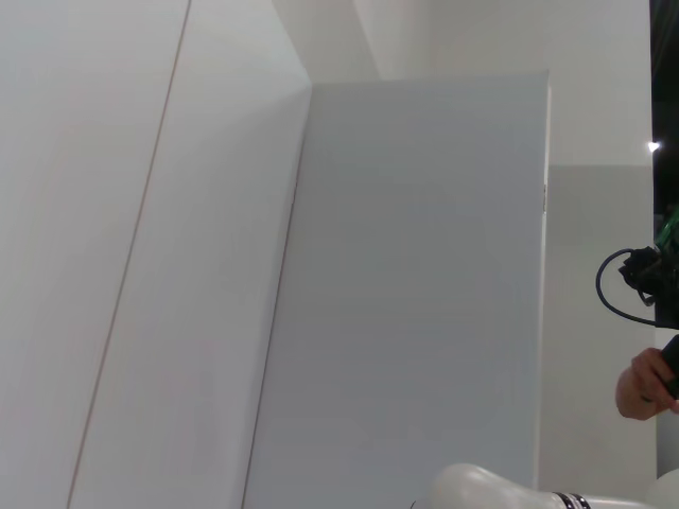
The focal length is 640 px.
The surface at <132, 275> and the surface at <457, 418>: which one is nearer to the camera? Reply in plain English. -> Between the surface at <132, 275> and the surface at <457, 418>, the one more in the foreground is the surface at <132, 275>.
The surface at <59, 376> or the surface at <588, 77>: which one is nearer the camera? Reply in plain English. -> Comparing the surface at <59, 376> with the surface at <588, 77>, the nearer to the camera is the surface at <59, 376>.
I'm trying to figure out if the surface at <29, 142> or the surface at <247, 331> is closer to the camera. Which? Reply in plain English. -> Depth-wise, of the surface at <29, 142> and the surface at <247, 331>, the nearer is the surface at <29, 142>.
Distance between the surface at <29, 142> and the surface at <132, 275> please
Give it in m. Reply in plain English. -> Going straight from the surface at <29, 142> to the surface at <132, 275> covers 0.172 metres.
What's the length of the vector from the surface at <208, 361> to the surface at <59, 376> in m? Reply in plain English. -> Between the surface at <208, 361> and the surface at <59, 376>, the distance is 0.258 metres.
